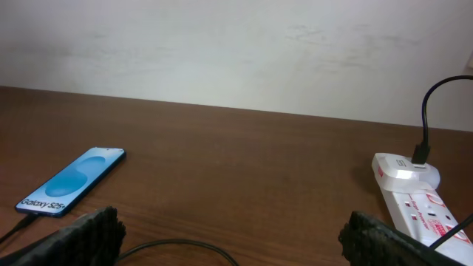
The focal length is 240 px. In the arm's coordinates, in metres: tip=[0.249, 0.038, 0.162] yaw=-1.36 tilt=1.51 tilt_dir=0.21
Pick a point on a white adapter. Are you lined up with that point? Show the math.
White adapter: at (408, 180)
Going straight down, the gripper lands: below the image
Error right in the image ~ 0.232 m
Error up in the image ~ 0.186 m
Image right, in the arm's axes = (cos(yaw), sin(yaw)) = (cos(-1.36), sin(-1.36)) = (0.209, -0.978)
Image up, in the arm's axes = (-sin(yaw), cos(yaw)) = (0.978, 0.209)
Move = error right * image right + error up * image up = 0.232 * (0.209, -0.978) + 0.186 * (0.978, 0.209) = (0.230, -0.188) m
Goal = tip + move = (0.249, 0.038) + (0.230, -0.188) = (0.479, -0.150) m
Distance to move = sqrt(0.230**2 + (-0.188)**2) = 0.297 m
Lined up (within 0.02 m)? 0.297 >= 0.02, so no
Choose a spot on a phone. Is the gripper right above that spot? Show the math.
Phone: at (60, 193)
Going straight down, the gripper lands: below the image
Error right in the image ~ -0.257 m
Error up in the image ~ 0.195 m
Image right, in the arm's axes = (cos(yaw), sin(yaw)) = (cos(-1.36), sin(-1.36)) = (0.209, -0.978)
Image up, in the arm's axes = (-sin(yaw), cos(yaw)) = (0.978, 0.209)
Move = error right * image right + error up * image up = -0.257 * (0.209, -0.978) + 0.195 * (0.978, 0.209) = (0.137, 0.292) m
Goal = tip + move = (0.249, 0.038) + (0.137, 0.292) = (0.386, 0.330) m
Distance to move = sqrt(0.137**2 + 0.292**2) = 0.323 m
Lined up (within 0.02 m)? 0.323 >= 0.02, so no
